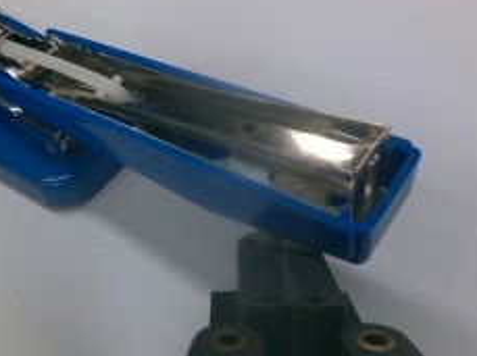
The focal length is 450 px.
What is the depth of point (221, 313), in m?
0.084
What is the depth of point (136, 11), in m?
0.190
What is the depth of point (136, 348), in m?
0.113
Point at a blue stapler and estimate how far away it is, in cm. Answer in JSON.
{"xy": [57, 109], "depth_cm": 11.7}
